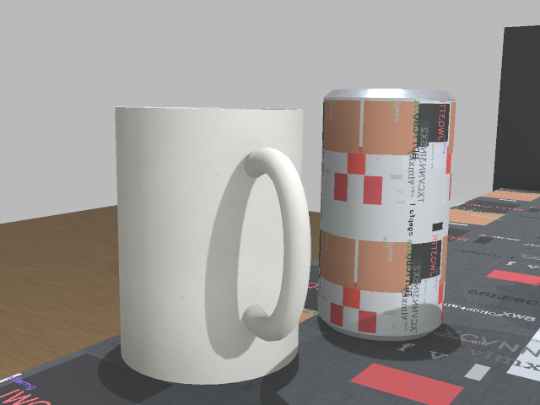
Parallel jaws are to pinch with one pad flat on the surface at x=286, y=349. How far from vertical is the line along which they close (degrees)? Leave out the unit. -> 90
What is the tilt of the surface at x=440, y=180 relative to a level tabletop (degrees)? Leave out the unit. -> 90
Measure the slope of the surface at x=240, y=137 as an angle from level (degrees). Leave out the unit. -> 90
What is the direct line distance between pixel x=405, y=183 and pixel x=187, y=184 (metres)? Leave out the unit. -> 0.106
